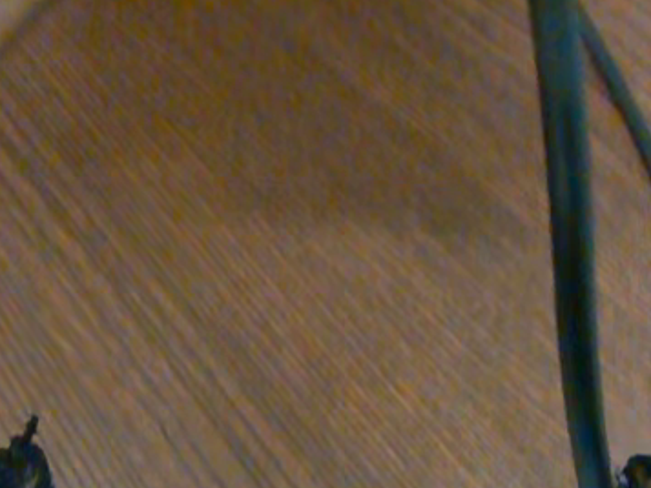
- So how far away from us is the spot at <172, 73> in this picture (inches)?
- 6.5 in
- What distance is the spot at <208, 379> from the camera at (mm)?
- 152 mm
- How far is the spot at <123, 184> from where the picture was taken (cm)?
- 16.2 cm
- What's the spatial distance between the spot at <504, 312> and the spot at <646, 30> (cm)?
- 8.4 cm
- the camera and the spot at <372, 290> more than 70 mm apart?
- yep
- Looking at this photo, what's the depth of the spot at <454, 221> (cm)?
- 15.2 cm
